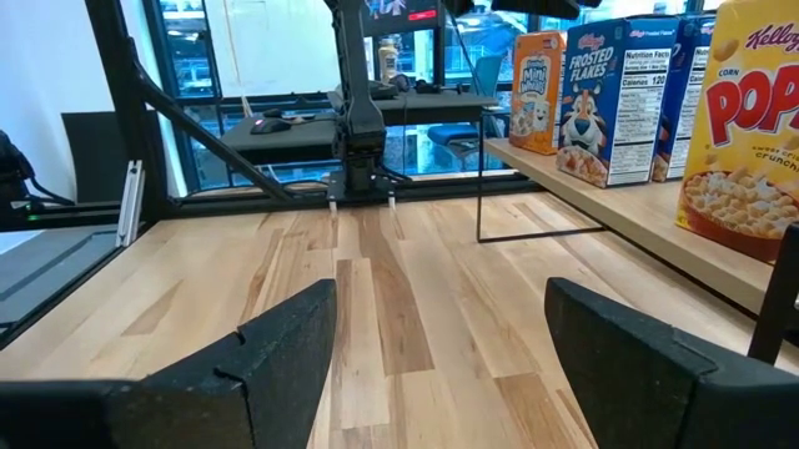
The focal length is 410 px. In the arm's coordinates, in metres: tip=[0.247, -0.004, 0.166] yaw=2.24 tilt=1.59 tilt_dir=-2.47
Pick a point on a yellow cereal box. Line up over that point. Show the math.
Yellow cereal box: pixel (739, 205)
Spot straight below the gripper: below the image
Offset right in the image ≈ 0.157 m
Offset up in the image ≈ 0.099 m
Image right, in the arm's axes = (cos(yaw), sin(yaw)) = (cos(2.24), sin(2.24)) = (-0.620, 0.784)
Image up, in the arm's axes = (-sin(yaw), cos(yaw)) = (-0.784, -0.620)
Move = offset right · image right + offset up · image up = 0.157 · (-0.620, 0.784) + 0.099 · (-0.784, -0.620) = (-0.175, 0.062) m
Target = tip + move = (0.247, -0.004) + (-0.175, 0.062) = (0.072, 0.058) m
Length of the move = √((-0.175)² + 0.062²) = 0.186 m
Lined up before moving (within 0.02 m)? 0.186 ≥ 0.02, so no
